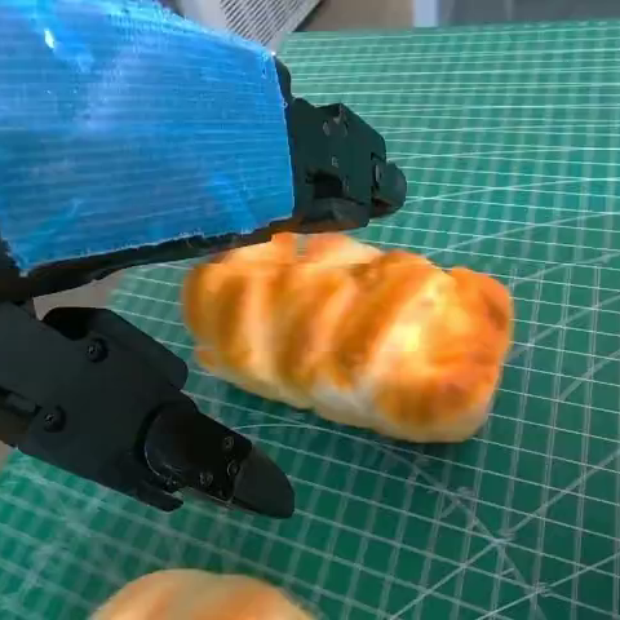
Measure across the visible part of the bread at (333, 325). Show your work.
Physical size ≈ 10.5 cm
Opposite edges: (184, 282), (499, 373)
Apparent size = √((499 - 184)² + (373 - 282)²) = 328 px
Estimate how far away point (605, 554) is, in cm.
13.9
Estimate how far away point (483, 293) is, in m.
0.15
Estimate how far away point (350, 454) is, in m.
0.17
